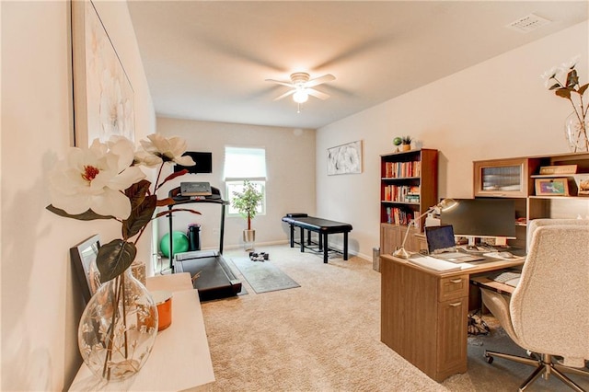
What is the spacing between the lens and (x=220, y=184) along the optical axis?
5.81m

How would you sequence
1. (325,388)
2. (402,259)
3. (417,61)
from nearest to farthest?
(325,388) → (402,259) → (417,61)

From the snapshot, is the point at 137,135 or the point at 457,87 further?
the point at 457,87

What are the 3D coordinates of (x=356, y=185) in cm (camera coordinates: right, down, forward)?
(117, -20, 522)

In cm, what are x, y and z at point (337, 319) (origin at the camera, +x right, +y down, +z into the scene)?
(43, 124, 278)

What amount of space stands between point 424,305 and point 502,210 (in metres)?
1.36

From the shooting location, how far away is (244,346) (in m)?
2.33

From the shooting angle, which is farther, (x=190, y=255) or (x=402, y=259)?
(x=190, y=255)

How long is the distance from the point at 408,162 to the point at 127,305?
151 inches

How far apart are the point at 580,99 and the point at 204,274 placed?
4273 millimetres

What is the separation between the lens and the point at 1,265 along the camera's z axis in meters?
0.53

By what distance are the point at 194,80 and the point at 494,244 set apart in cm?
388

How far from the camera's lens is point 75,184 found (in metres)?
0.59

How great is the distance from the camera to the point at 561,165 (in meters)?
2.36

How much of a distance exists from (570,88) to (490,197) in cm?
110

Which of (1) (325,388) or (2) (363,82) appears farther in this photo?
(2) (363,82)

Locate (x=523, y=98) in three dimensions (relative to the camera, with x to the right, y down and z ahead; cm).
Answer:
(228, -98, 275)

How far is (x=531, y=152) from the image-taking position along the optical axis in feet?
8.84

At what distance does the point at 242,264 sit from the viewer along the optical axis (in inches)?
187

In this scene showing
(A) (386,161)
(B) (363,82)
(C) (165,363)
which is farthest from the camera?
(A) (386,161)

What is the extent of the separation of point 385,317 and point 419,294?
1.51 feet

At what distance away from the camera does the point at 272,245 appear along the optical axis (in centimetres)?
616

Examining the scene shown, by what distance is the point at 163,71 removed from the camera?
10.8 ft
